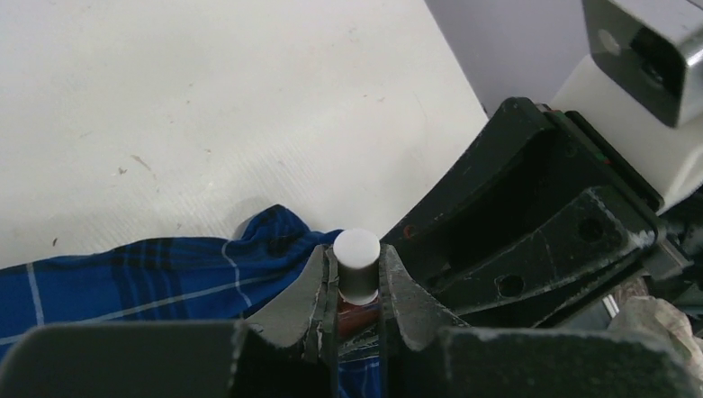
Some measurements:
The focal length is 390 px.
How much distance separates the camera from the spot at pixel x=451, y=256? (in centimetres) 18.7
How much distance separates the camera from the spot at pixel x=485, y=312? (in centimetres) 16.5
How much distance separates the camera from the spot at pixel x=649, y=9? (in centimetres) 9.8
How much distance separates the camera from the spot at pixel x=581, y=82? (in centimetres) 14.7
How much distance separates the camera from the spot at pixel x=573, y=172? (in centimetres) 13.8
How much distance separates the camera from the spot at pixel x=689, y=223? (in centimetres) 16.7
